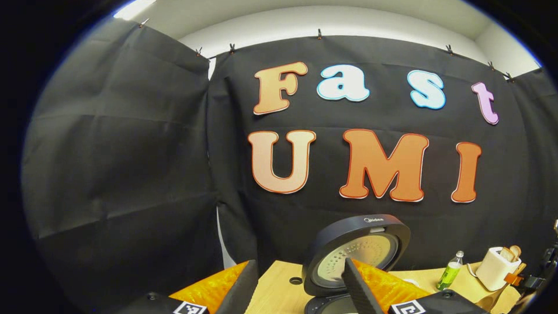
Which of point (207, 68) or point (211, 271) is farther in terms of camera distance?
point (207, 68)

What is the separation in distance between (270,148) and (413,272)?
38.03 inches

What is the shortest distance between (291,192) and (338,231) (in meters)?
0.561

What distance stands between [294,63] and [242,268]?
1.004m

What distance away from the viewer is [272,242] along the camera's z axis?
0.920 m

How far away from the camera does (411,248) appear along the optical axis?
0.585m

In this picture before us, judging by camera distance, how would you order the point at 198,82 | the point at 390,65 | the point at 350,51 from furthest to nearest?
the point at 198,82 > the point at 350,51 > the point at 390,65

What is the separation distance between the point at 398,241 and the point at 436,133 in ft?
2.021

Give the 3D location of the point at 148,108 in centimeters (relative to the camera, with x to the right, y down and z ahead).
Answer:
(-57.4, -26.3, 65.4)

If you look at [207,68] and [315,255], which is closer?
[315,255]

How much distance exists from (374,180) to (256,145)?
0.567 m

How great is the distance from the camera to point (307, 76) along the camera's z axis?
840 mm

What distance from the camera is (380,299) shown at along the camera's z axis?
6.2 centimetres

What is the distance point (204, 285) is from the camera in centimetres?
8.8

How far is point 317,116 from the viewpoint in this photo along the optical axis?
79.9cm

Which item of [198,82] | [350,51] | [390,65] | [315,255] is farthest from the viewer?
[198,82]

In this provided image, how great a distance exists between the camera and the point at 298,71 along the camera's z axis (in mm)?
857

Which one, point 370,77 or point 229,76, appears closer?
point 370,77

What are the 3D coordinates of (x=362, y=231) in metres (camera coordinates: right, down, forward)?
(0.135, 0.136, 0.258)

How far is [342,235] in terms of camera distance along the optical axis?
259mm

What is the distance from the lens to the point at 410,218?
609 mm

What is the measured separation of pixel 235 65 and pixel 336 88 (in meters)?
0.636

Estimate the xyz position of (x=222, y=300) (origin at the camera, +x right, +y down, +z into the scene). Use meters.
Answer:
(-0.035, 0.089, 0.072)
